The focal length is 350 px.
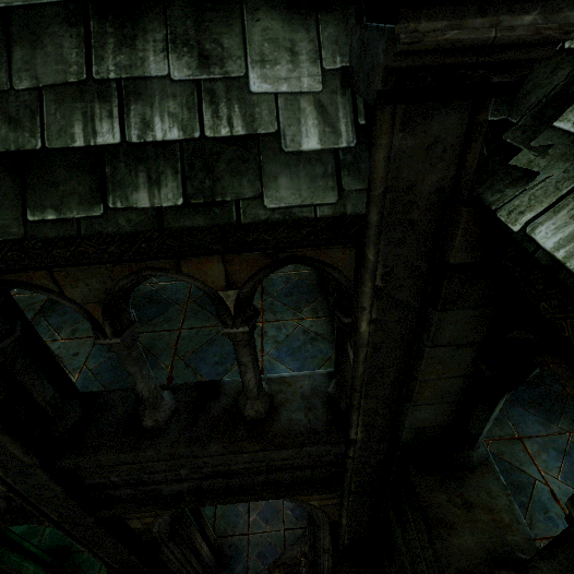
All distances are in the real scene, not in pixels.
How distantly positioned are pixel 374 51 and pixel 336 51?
618mm

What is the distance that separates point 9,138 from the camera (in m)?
1.81

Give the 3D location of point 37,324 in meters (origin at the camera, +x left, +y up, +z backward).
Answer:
(4.36, -0.66, -6.21)

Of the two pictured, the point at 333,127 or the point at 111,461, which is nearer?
the point at 333,127

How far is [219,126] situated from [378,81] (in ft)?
2.83

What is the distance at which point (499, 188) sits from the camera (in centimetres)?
162

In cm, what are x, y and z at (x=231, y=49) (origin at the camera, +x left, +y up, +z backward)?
(29, 125, -183)

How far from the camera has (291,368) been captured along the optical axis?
5.12m

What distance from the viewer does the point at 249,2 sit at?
1.85m

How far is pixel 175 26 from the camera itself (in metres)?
1.83

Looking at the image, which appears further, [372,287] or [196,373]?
[196,373]

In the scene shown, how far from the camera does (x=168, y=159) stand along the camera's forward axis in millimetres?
1819

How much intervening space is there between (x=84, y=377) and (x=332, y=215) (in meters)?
5.00

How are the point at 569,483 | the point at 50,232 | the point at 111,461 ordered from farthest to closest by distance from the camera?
the point at 569,483 > the point at 111,461 > the point at 50,232

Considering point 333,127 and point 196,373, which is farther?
point 196,373

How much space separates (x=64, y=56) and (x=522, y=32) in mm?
2073

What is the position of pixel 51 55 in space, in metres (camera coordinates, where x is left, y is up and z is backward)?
(1.22, 1.20, -1.82)

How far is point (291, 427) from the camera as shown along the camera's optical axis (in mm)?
3374

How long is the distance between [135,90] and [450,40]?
152 cm

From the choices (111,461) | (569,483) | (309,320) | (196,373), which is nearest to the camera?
(111,461)

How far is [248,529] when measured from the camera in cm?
809

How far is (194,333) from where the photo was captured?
580 centimetres

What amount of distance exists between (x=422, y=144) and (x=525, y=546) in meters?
2.96
